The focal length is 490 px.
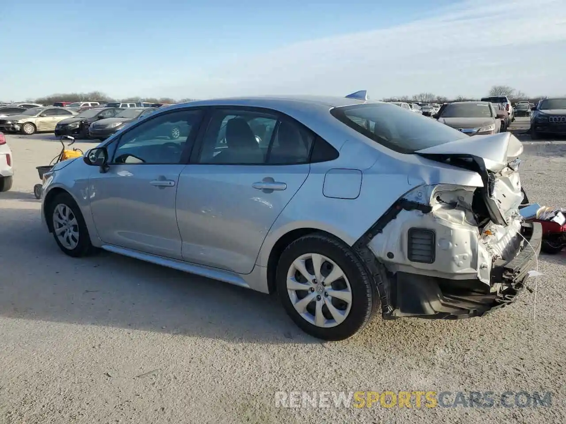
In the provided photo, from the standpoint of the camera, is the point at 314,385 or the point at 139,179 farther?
the point at 139,179

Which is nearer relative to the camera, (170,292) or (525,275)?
(525,275)

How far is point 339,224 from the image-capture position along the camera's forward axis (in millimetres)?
3170

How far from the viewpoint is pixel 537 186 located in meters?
8.63

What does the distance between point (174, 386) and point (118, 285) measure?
5.91 ft

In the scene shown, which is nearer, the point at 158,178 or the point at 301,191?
the point at 301,191

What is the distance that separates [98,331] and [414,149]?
261 centimetres

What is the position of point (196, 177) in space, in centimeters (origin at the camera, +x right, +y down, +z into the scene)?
(-69, -28, 394)

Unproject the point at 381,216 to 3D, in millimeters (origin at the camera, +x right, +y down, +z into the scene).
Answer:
(609, 29, 3043)

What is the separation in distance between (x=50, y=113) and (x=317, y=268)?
27847 millimetres

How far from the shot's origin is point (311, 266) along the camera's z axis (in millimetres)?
3400

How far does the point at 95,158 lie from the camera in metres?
4.81

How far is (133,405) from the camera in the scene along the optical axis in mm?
2762

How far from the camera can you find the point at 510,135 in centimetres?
359

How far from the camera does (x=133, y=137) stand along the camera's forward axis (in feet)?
15.1

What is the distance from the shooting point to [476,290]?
324cm

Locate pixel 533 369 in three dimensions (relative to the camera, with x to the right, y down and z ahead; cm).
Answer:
(154, 97, 304)

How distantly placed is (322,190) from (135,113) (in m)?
21.3

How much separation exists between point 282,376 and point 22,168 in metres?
11.6

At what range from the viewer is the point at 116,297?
4.23 metres

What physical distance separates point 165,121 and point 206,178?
88 cm

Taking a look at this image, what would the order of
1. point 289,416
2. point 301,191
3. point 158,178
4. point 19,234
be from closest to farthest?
point 289,416 < point 301,191 < point 158,178 < point 19,234

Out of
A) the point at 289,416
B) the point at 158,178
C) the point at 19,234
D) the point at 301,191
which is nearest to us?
the point at 289,416
